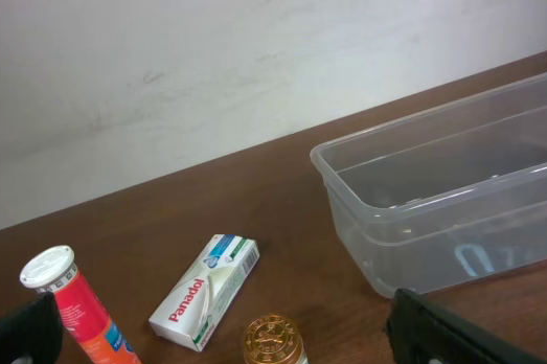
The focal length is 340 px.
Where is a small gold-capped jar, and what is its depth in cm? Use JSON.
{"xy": [274, 354], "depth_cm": 20.6}
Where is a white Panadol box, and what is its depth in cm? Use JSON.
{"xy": [186, 318], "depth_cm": 28.7}
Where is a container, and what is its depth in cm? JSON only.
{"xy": [441, 178], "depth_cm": 35.5}
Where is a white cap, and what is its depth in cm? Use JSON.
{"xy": [51, 263], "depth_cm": 20.3}
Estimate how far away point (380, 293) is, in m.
0.282
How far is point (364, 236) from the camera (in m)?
0.247
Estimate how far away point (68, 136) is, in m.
0.570
